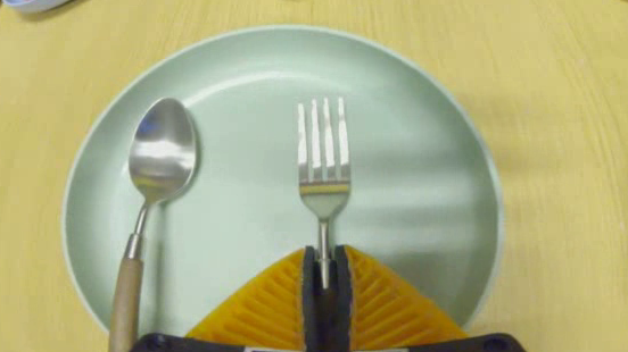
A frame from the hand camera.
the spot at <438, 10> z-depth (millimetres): 213
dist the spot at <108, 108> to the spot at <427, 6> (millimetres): 216
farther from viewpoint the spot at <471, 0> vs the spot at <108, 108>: spot at <471, 0>
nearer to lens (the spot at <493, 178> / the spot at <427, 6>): spot at <493, 178>
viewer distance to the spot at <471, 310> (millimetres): 130
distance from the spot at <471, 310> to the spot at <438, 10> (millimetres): 210
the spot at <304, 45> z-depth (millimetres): 189
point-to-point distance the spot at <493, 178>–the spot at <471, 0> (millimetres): 163
